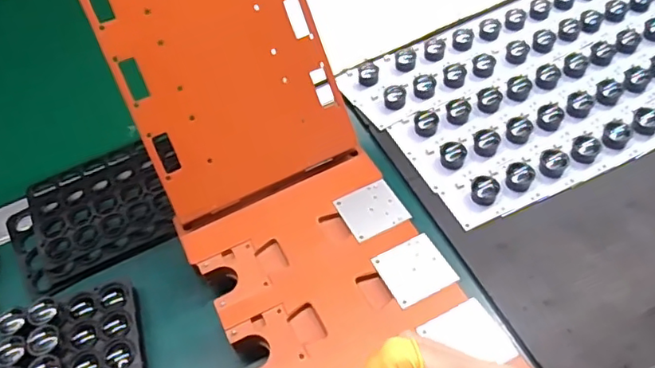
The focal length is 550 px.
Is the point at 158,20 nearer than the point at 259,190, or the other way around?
the point at 158,20

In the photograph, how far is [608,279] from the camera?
0.42 metres

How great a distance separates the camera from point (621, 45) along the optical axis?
555mm

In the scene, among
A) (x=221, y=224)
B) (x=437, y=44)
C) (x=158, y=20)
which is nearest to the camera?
(x=158, y=20)

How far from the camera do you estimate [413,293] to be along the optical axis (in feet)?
1.28

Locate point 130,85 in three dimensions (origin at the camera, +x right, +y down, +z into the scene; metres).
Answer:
(-0.147, -0.073, 0.396)

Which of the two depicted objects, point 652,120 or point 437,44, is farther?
point 437,44

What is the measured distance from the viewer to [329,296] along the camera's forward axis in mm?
395

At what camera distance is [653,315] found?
402 millimetres

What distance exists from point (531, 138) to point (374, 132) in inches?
5.52

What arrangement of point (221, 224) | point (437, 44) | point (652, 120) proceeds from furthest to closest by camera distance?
point (437, 44) > point (652, 120) > point (221, 224)

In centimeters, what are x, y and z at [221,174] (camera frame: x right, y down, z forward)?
(-8.4, -0.7, 42.9)

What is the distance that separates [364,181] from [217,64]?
0.499ft

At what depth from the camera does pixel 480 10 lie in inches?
24.56

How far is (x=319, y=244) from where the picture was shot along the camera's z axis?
0.42 metres

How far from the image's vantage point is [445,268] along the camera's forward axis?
40.1 cm

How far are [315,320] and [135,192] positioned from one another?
0.21 meters

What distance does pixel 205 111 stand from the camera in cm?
41.8

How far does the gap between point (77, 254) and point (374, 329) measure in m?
0.26

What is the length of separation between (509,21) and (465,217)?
0.26m

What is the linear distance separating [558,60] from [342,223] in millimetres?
293

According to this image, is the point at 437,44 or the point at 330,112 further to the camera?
the point at 437,44

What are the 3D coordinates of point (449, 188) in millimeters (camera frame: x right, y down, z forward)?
(104, 3, 476)
